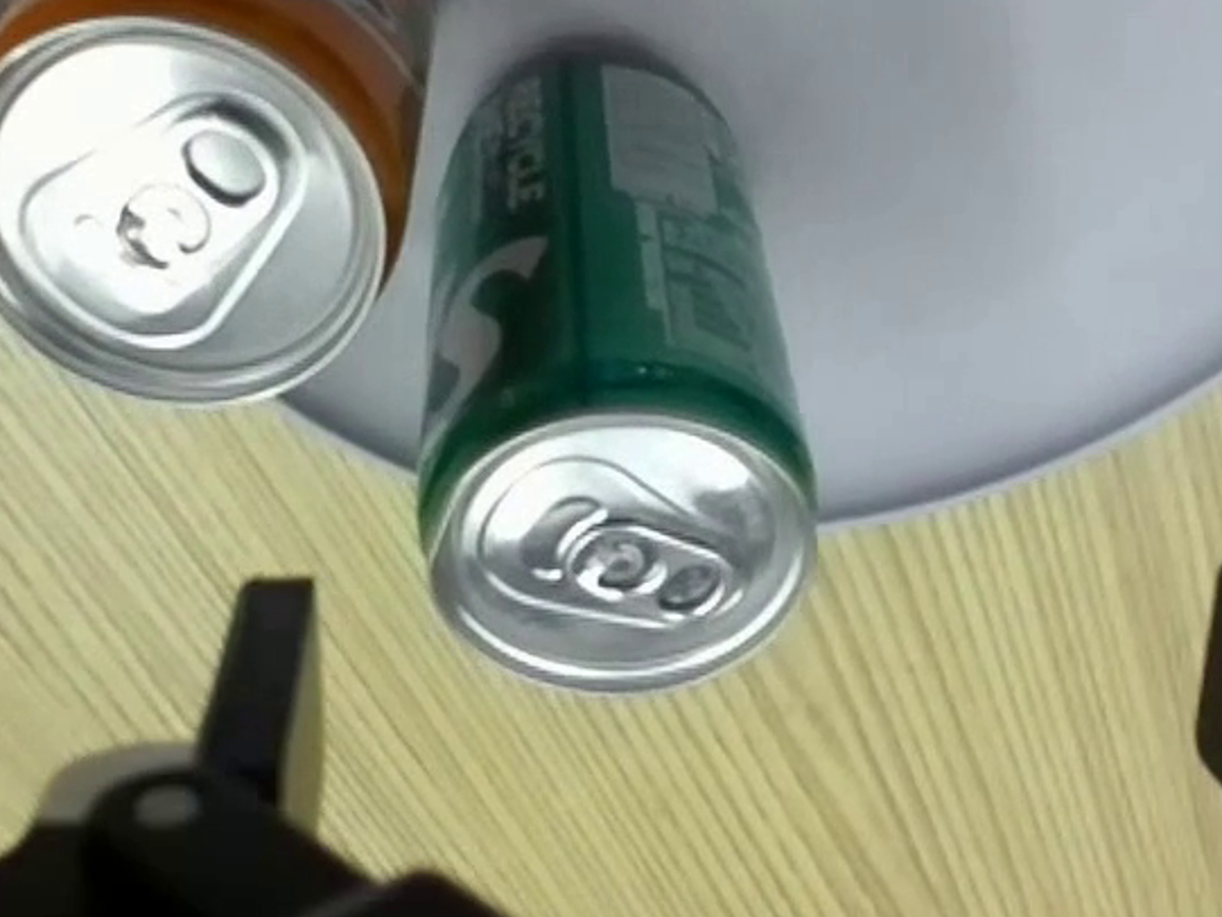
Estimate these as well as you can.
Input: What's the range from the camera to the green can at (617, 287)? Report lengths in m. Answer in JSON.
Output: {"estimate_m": 0.231}
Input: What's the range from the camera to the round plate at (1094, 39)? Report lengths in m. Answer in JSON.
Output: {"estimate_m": 0.289}
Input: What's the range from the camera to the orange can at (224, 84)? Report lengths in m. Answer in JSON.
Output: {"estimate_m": 0.190}
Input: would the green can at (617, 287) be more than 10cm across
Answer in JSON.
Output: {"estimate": false}
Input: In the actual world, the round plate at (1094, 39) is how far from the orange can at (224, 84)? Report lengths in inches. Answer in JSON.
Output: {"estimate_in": 6.8}
